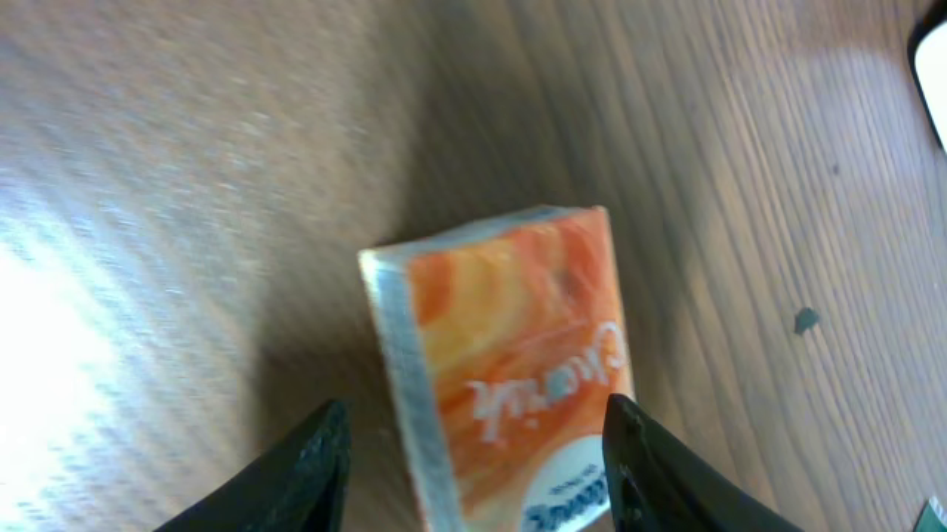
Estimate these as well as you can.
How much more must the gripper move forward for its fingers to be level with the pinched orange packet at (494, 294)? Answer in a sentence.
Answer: To be level with the pinched orange packet at (494, 294), the gripper must still advance 0.4 inches.
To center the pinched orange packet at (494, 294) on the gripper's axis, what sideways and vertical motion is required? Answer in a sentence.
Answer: Aligning the claw with the pinched orange packet at (494, 294) in the tool frame takes 0.2 inches right and 1.1 inches up.
